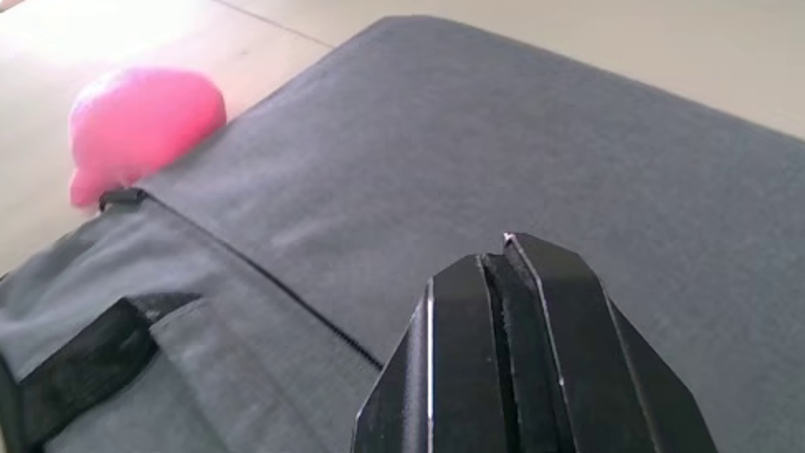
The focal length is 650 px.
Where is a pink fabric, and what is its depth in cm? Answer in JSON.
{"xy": [138, 118], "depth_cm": 35.5}
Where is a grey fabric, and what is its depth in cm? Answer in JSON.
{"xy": [792, 271], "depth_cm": 21.8}
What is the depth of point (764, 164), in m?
0.255
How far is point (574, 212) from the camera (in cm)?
25.1
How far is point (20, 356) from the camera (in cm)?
25.7
